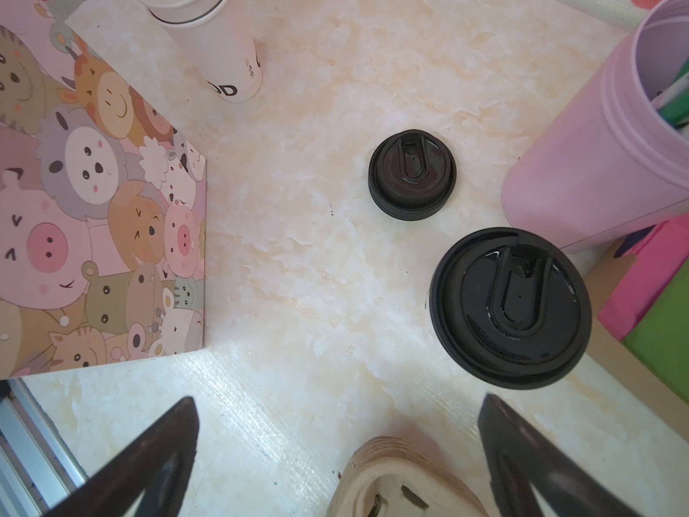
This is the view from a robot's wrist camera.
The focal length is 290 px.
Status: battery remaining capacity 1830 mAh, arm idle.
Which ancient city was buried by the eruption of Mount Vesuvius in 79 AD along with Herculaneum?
Pompeii was buried by that eruption.

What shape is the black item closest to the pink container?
It is round, like a disc with a raised rim.

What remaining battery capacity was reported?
The reported remaining battery capacity is 1830 mAh.

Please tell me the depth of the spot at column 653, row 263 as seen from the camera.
About 24.5 cm.

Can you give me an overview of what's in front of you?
I'm looking down at a pale, marbled surface with a couple of black lids on it. A box printed with cartoon animals is on the left, a white cup is near the top, and a pink container with things inside is on the right. A beige object is at the bottom, between the dark tips of my gripper.

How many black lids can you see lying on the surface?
Two black lids.

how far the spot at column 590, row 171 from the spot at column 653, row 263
It's about 11.4 cm.

